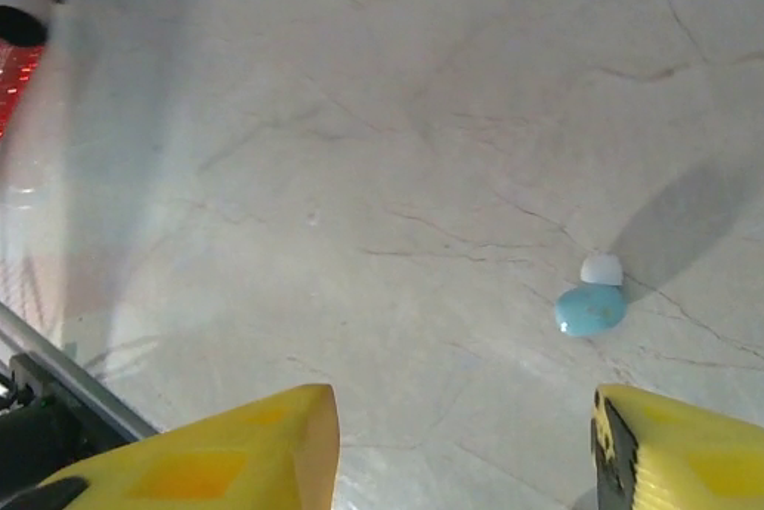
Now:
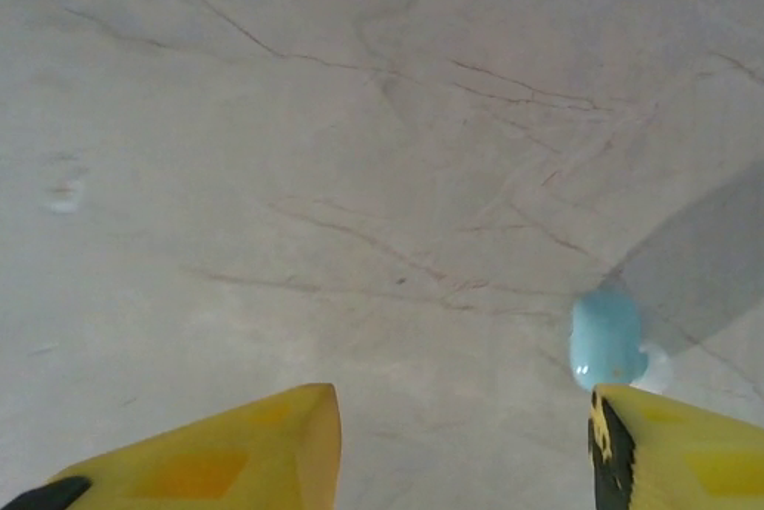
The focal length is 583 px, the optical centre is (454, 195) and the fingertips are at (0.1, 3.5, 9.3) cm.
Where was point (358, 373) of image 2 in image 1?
[435, 305]
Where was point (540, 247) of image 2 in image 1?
[513, 216]
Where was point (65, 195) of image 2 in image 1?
[313, 217]
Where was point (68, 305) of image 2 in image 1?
[318, 272]
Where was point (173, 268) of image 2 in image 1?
[353, 249]
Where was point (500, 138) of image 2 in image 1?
[480, 152]
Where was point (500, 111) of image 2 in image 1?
[477, 136]
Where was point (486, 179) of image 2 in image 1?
[477, 178]
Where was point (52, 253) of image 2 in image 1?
[311, 246]
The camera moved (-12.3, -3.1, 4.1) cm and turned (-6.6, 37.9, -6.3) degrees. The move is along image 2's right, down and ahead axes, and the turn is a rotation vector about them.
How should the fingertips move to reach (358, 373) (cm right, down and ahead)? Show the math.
Same point in image 1: (435, 305)
Lens distortion: small
Without the rotation = (435, 305) rotated by (6.6, -37.9, 6.3) degrees = (-39, 227)
Shift in x = -39 - 358 = -397 px
Pixels from centre = -39 - 454 = -493 px
Depth = (focal length * move right - pixels from centre * move ahead) / shift = (583 * (-12.3) - (-493) * 4.1) / (-397) = (-7170.9 - (-2021.3)) / (-397) = -5149.6 / (-397) = 13.0 cm
Right of the camera = (x - centre x) * depth / focal length = (358 - 454) * 13.0 / 583 = -2.1 cm
Down from the camera = (y - centre y) * depth / focal length = (373 - 195) * 13.0 / 583 = 4.0 cm
Offset = (right, down, depth) - fingertips = (-2.1, 4.0, 13.0) - (0.1, 3.5, 9.3) = (-2.2, 0.5, 3.7) cm
Between the fingers? no
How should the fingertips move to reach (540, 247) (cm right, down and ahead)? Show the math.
Same point in image 1: (513, 216)
Lens distortion: small
Without the rotation = (513, 216) rotated by (6.6, -37.9, 6.3) degrees = (89, 127)
Shift in x = 89 - 540 = -451 px
Pixels from centre = 89 - 454 = -365 px
Depth = (focal length * move right - pixels from centre * move ahead) / shift = (583 * (-12.3) - (-365) * 4.1) / (-451) = (-7170.9 - (-1496.5)) / (-451) = -5674.4 / (-451) = 12.6 cm
Right of the camera = (x - centre x) * depth / focal length = (540 - 454) * 12.6 / 583 = 1.9 cm
Down from the camera = (y - centre y) * depth / focal length = (247 - 195) * 12.6 / 583 = 1.1 cm
Offset = (right, down, depth) - fingertips = (1.9, 1.1, 12.6) - (0.1, 3.5, 9.3) = (1.8, -2.4, 3.3) cm
Between the fingers? no
